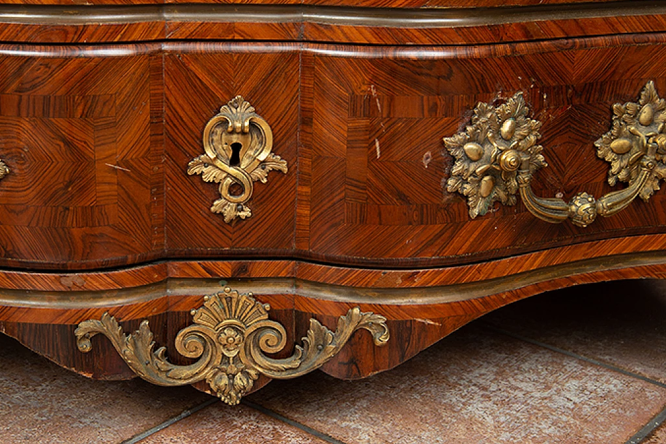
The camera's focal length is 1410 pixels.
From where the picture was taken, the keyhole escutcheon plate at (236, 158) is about 114.1 cm away.
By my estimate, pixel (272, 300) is 116.7 cm from the camera.
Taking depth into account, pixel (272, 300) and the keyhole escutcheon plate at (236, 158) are 12.4 cm apart.
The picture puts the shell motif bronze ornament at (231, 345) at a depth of 116.4 cm.
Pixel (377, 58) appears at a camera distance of 110.2 cm.
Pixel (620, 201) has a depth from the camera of 118.3 cm.
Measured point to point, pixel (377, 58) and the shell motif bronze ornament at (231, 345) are 26.7 cm apart.
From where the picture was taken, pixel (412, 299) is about 115.9 cm away.
